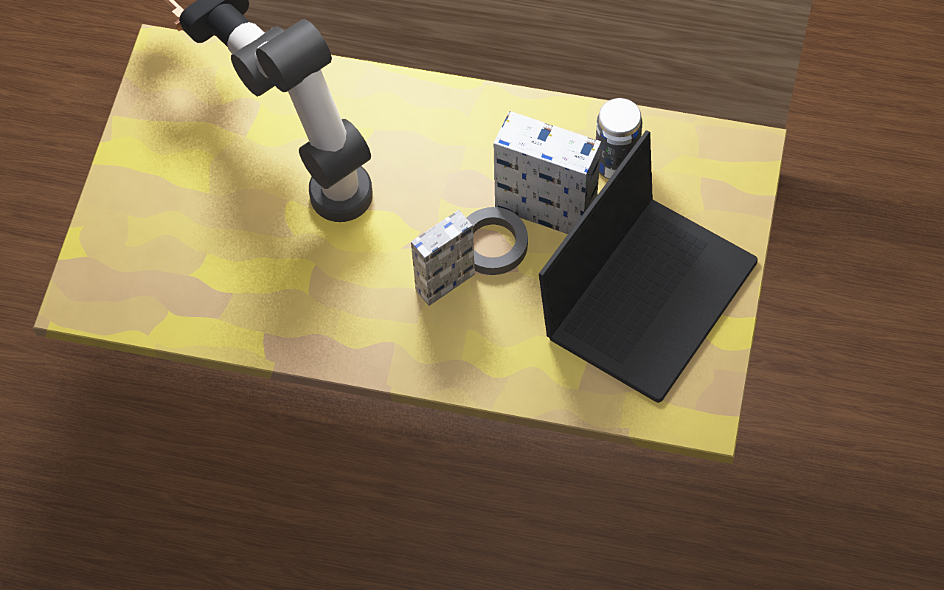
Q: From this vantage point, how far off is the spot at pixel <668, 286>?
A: About 3.14m.
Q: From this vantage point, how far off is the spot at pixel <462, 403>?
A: About 3.07m.
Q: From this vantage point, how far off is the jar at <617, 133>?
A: About 3.13m.
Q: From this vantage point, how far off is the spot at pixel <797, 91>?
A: About 4.17m.
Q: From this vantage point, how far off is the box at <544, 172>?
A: About 3.07m.
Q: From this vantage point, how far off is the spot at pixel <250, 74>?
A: About 3.09m.
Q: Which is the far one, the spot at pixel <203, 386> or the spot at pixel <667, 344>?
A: The spot at pixel <203, 386>.
